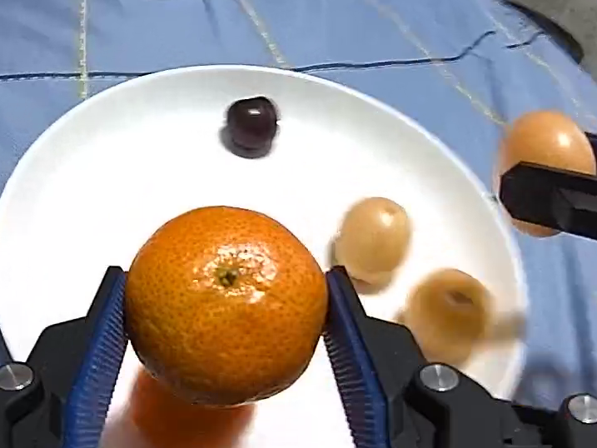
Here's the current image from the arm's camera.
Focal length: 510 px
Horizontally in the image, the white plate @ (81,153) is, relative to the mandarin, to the left.
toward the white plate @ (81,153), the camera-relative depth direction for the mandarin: farther
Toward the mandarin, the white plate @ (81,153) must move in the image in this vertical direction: down.
